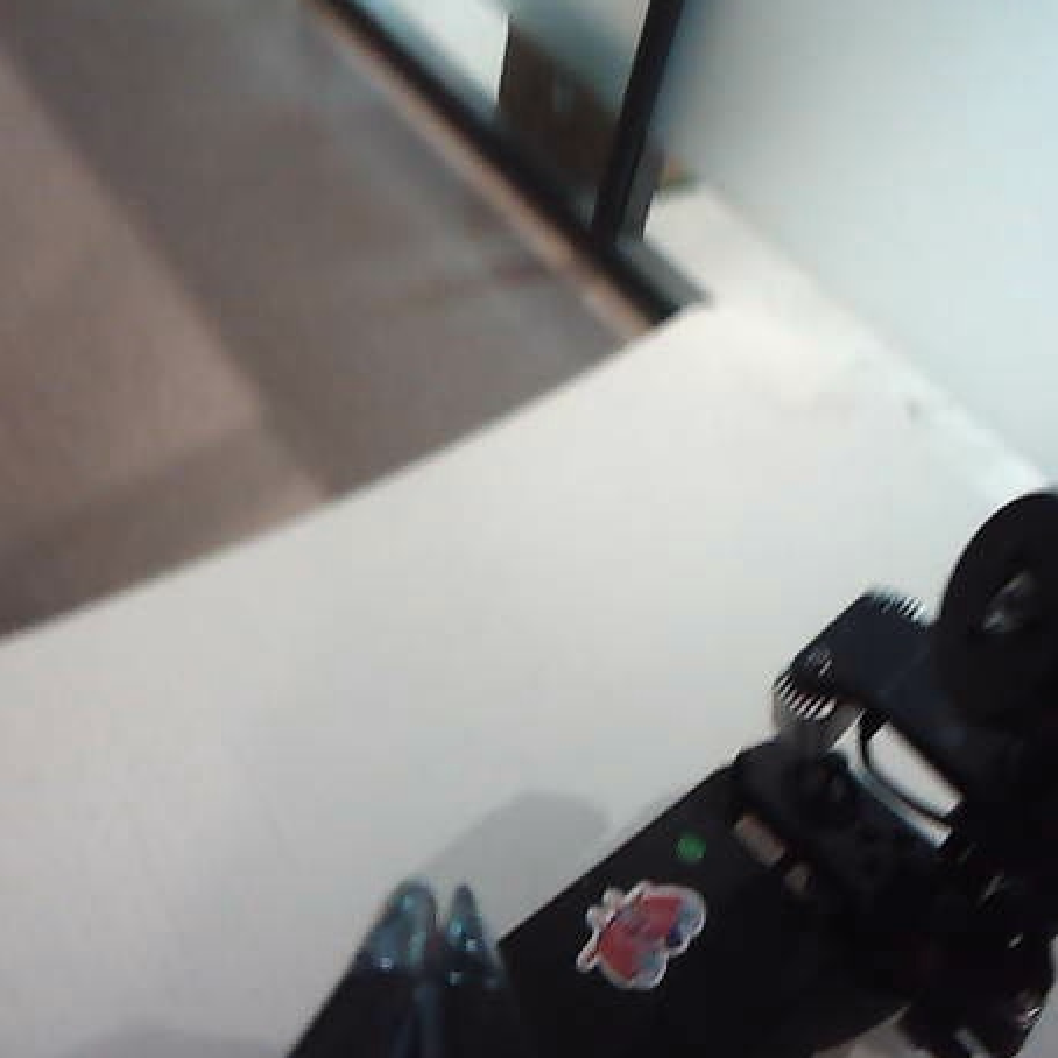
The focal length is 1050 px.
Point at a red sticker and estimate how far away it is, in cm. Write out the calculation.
Position in the image: (642, 928)
Edges: (629, 990), (652, 887)
Apparent size = sqrt((652 - 629)^2 + (990 - 887)^2) = 106 px
Physical size: about 3.7 cm
Depth = focal length * physical size / apparent size = 1050 * 3.7 / 106 = 36.7 cm
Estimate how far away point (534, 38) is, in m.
1.917
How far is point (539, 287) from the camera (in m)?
1.881
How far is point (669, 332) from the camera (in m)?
0.649
